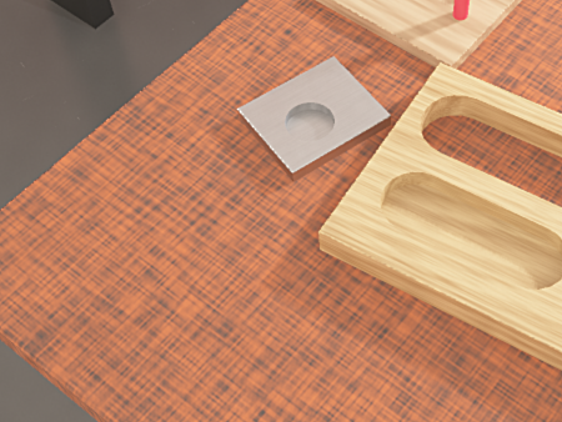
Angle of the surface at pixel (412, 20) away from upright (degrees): 90
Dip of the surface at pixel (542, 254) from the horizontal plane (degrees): 0
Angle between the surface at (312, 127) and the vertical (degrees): 90
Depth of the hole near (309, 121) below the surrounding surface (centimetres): 0.7
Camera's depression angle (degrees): 56
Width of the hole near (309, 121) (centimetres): 3.2
